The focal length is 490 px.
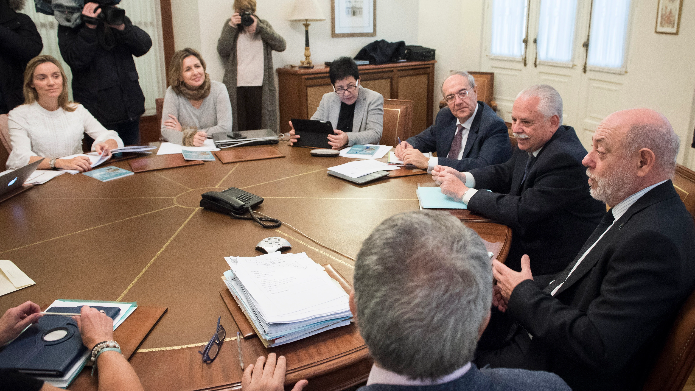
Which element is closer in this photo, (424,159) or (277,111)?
(424,159)

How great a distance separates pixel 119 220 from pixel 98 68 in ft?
6.59

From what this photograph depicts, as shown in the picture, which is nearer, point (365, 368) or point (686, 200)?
point (365, 368)

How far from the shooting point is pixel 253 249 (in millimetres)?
1727

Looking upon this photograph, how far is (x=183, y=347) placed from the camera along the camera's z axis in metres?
1.21

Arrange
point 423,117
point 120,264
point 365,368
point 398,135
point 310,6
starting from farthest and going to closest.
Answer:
point 423,117
point 310,6
point 398,135
point 120,264
point 365,368

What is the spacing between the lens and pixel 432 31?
6172 millimetres

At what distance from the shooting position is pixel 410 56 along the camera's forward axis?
19.0ft

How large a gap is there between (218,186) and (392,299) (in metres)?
1.83

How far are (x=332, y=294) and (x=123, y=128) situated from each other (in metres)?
3.12

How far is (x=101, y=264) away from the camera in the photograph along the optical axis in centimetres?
165

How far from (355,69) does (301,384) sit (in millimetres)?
2620

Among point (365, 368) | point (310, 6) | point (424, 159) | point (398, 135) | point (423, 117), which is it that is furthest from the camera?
point (423, 117)

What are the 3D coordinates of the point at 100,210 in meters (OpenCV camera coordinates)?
(-1.07, 0.06, 2.13)

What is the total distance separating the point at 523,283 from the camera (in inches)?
56.6

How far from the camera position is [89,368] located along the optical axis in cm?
115

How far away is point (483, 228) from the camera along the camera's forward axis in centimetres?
192

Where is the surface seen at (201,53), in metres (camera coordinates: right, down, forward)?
(-1.38, -1.34, 4.62)

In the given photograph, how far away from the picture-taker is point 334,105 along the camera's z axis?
3561mm

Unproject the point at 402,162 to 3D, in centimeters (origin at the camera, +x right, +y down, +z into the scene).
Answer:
(30, -18, 271)

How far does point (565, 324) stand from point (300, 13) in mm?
4260

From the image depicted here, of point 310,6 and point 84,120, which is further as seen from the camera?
point 310,6

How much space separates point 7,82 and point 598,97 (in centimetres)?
472
